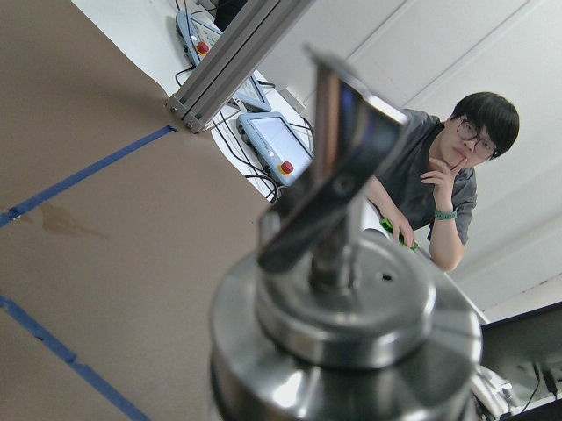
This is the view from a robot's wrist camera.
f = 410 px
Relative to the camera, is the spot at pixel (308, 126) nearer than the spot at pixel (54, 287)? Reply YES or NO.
NO
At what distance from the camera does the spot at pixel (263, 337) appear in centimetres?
14.5 cm.
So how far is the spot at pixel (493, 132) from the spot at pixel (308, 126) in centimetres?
Looks like 54.5 cm.
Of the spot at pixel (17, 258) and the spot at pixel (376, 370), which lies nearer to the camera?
The spot at pixel (376, 370) is nearer the lens.
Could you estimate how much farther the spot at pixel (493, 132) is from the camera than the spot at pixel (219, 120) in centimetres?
Just about 25.4 cm.
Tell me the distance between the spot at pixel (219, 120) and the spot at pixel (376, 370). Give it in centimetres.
Straight line: 84.8 cm.
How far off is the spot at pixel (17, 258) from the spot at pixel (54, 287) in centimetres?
About 3.9 cm.
